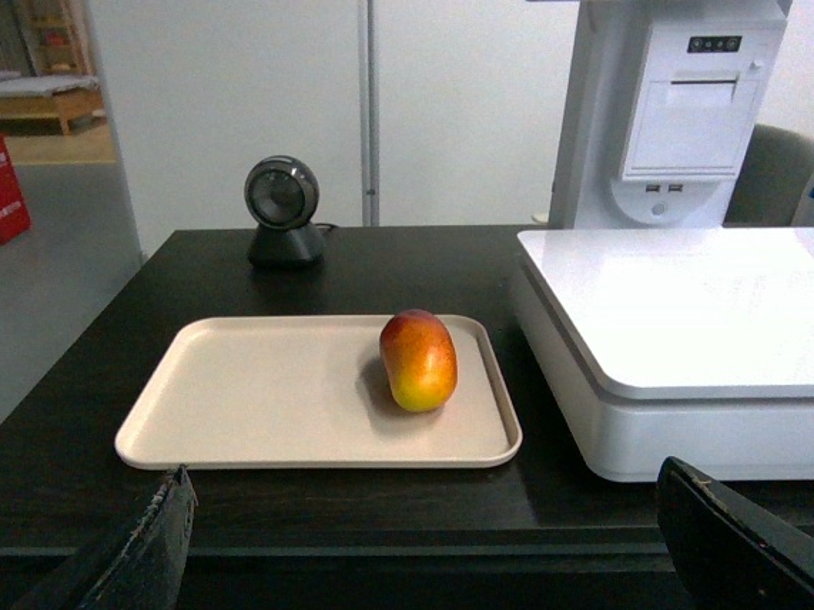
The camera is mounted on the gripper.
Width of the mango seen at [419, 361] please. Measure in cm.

about 5.8 centimetres

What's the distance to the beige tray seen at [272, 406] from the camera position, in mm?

about 478 millimetres

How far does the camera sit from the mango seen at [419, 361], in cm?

about 44.3 centimetres

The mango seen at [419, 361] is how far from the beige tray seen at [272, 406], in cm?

about 13.0 centimetres

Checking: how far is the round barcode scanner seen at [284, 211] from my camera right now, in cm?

about 71.7 centimetres

